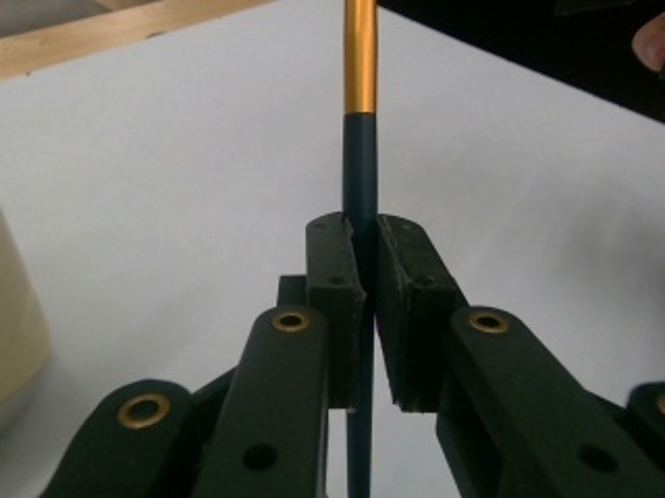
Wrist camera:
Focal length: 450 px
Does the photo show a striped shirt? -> no
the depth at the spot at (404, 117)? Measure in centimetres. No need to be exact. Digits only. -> 38
